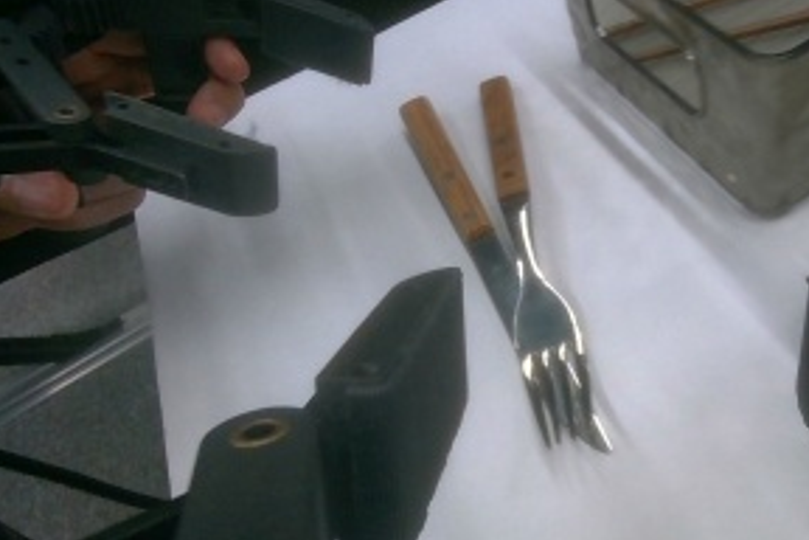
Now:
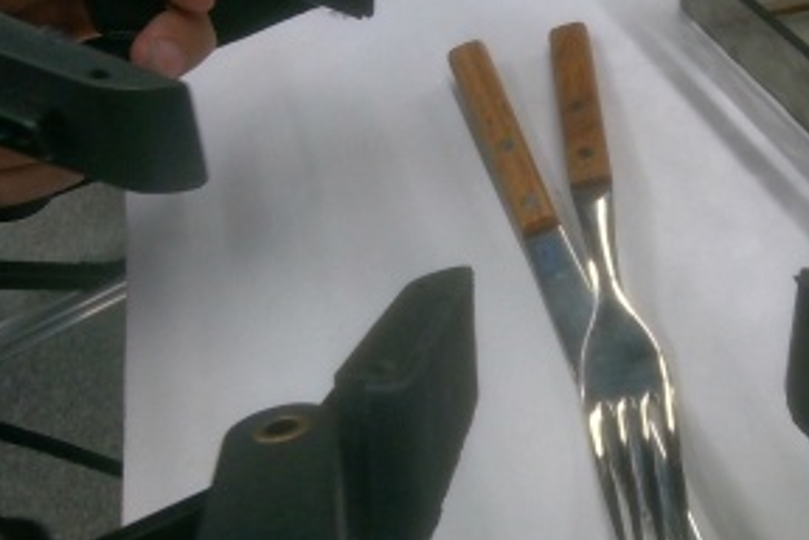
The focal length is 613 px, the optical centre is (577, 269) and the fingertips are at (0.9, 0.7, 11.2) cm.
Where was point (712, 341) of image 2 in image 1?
[610, 302]
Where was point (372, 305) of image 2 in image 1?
[357, 308]
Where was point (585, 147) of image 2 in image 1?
[508, 171]
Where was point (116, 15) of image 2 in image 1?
[174, 84]
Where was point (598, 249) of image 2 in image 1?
[522, 245]
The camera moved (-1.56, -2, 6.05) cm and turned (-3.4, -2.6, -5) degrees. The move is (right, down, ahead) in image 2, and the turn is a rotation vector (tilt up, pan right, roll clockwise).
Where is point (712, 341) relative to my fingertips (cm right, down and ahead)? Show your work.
Match in image 1: (610, 302)
Lens distortion: small
Without the rotation = (610, 302) rotated by (3.4, 2.6, 5) degrees = (636, 270)
Disparity in x = 636 - 712 = -76 px
Pixels from centre = 636 - 577 = 59 px
Depth = (focal length * move right - pixels from centre * move ahead) / disparity = (613 * (-1.56) - 59 * 6.05) / (-76) = (-956.28 - 356.95) / (-76) = -1313.23 / (-76) = 17.3 cm
Right of the camera = (x - centre x) * depth / focal length = (712 - 577) * 17.3 / 613 = 3.8 cm
Down from the camera = (y - centre y) * depth / focal length = (341 - 269) * 17.3 / 613 = 2.0 cm
Offset = (right, down, depth) - fingertips = (3.8, 2.0, 17.3) - (0.9, 0.7, 11.2) = (2.9, 1.3, 6.1) cm
Between the fingers? no
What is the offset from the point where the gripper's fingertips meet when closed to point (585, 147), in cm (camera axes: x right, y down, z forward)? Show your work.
Match in image 1: (508, 171)
Lens distortion: small
Without the rotation = (508, 171) rotated by (3.4, 2.6, 5) degrees = (546, 129)
Disparity in x = 546 - 585 = -39 px
Pixels from centre = 546 - 577 = -31 px
Depth = (focal length * move right - pixels from centre * move ahead) / disparity = (613 * (-1.56) - (-31) * 6.05) / (-39) = (-956.28 - (-187.55)) / (-39) = -768.73 / (-39) = 19.7 cm
Right of the camera = (x - centre x) * depth / focal length = (585 - 577) * 19.7 / 613 = 0.3 cm
Down from the camera = (y - centre y) * depth / focal length = (147 - 269) * 19.7 / 613 = -3.9 cm
Offset = (right, down, depth) - fingertips = (0.3, -3.9, 19.7) - (0.9, 0.7, 11.2) = (-0.6, -4.6, 8.5) cm
Between the fingers? no
